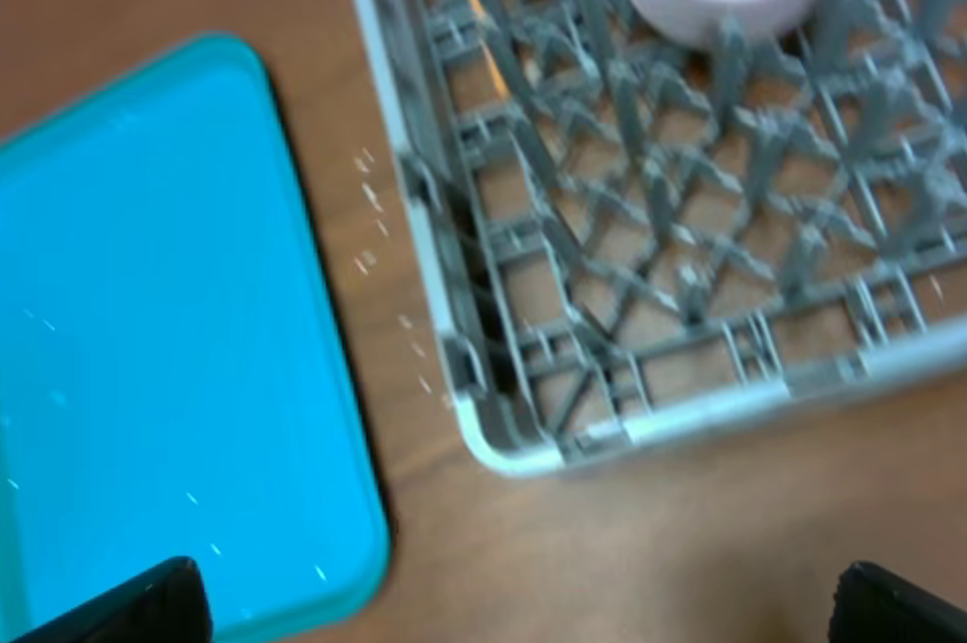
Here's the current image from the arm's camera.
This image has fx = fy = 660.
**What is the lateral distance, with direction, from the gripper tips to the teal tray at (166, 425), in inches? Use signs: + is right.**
-9.7

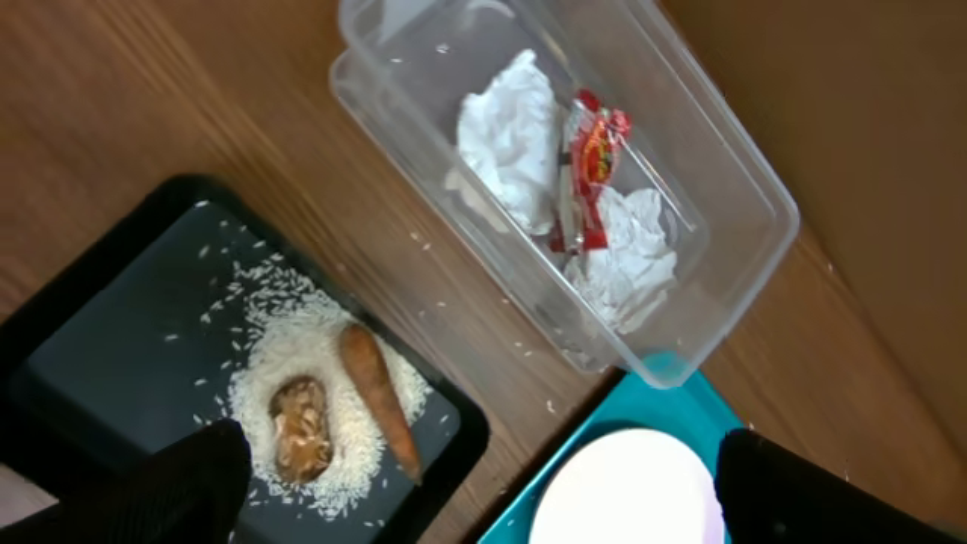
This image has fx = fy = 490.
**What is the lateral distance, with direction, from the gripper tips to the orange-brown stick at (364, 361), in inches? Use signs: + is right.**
-3.1

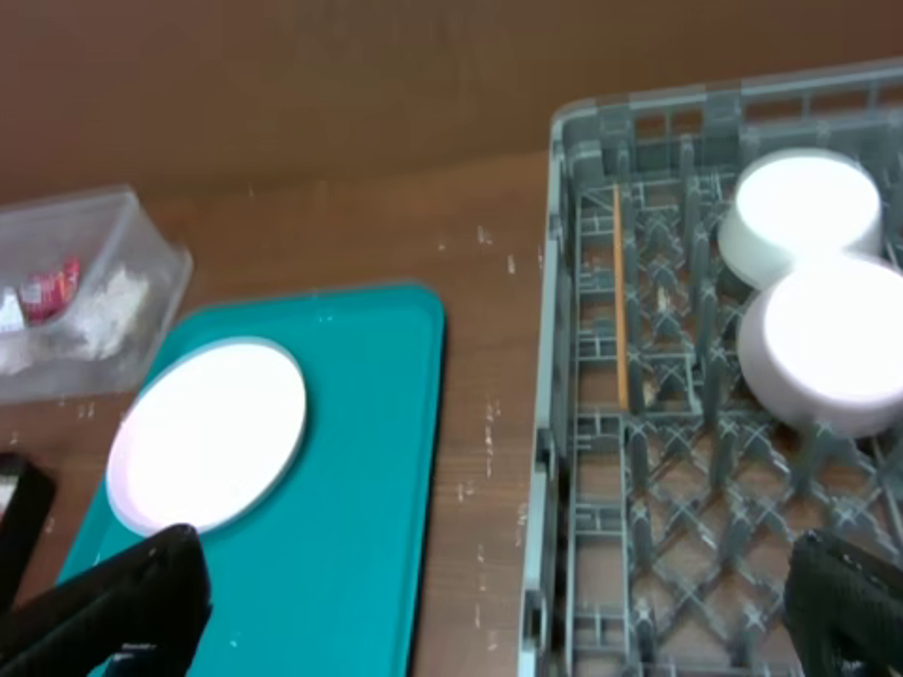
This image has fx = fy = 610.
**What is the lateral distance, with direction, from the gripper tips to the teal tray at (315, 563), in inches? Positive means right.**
-5.4

